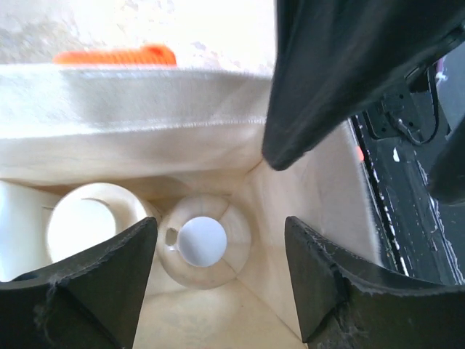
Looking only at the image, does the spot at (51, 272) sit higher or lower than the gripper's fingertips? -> lower
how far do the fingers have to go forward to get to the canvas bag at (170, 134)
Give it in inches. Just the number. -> 0.8
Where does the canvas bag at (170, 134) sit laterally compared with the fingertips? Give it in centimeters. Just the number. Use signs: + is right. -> -2.2
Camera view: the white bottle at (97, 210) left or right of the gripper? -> left
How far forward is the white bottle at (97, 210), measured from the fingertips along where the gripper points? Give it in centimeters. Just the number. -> 2.2
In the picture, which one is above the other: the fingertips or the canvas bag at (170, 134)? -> the canvas bag at (170, 134)
